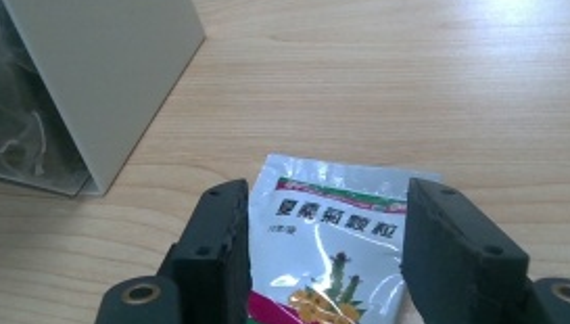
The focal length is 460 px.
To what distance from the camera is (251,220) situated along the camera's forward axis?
169 mm

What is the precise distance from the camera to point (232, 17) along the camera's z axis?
29.1 centimetres

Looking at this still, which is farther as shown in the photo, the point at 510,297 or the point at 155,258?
the point at 155,258

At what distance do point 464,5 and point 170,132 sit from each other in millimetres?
162

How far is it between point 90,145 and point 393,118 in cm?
13.0

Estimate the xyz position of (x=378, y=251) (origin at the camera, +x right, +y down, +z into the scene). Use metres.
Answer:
(0.030, 0.028, 0.142)

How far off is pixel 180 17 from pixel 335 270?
0.179 m

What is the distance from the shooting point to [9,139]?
17.3cm

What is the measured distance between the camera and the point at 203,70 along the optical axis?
0.258 meters

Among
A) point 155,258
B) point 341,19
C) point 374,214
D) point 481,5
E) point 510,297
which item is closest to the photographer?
point 510,297

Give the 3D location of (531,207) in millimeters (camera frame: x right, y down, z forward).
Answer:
(82, 15, 149)

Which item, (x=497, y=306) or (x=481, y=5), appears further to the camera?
(x=481, y=5)

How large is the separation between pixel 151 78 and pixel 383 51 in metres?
0.117

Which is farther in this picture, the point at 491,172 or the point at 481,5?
the point at 481,5

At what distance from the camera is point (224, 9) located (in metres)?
0.302

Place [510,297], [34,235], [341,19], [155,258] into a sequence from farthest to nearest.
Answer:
[341,19], [34,235], [155,258], [510,297]

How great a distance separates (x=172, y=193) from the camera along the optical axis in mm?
196

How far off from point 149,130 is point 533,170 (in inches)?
6.82

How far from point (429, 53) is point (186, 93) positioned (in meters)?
0.124

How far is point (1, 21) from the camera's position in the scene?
0.177 meters

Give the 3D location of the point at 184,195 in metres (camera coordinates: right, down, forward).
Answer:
(-0.043, 0.014, 0.193)

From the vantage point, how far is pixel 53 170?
192 millimetres

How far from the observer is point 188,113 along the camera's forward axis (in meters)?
0.232
